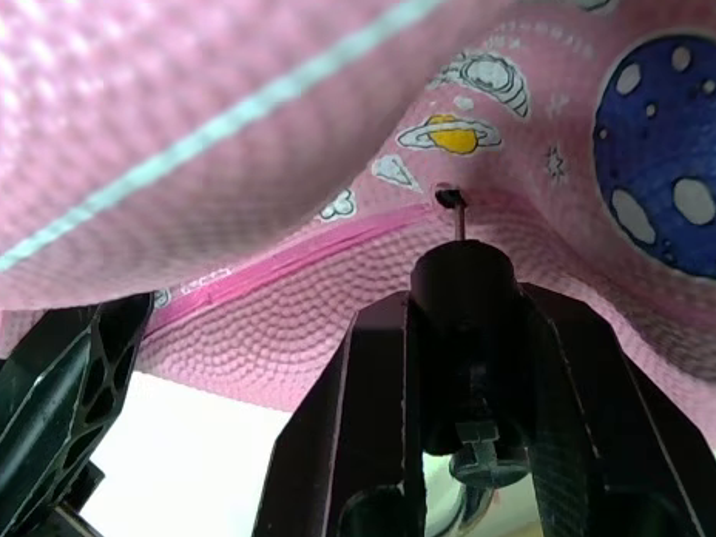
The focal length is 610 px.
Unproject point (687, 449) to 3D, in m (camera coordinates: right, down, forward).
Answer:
(0.034, 0.019, 0.060)

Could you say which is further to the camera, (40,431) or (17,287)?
(40,431)

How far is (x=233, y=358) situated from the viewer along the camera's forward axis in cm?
13.2

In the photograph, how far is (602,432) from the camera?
0.062 meters

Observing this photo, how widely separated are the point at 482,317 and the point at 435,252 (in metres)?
0.015

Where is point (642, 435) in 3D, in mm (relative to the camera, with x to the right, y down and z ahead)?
(30, 18, 61)

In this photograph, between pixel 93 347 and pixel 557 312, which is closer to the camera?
pixel 557 312

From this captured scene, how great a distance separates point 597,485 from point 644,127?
0.123ft

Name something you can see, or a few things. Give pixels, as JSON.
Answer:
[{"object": "needle", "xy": [465, 224]}]

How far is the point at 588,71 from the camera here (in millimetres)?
67

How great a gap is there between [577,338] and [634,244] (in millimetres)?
14

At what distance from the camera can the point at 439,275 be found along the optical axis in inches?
3.58

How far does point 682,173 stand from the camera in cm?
6.1

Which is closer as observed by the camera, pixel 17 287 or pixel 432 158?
pixel 17 287

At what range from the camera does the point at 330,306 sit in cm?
12.6

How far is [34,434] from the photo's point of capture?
11.3 cm

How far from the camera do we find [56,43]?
0.056 meters
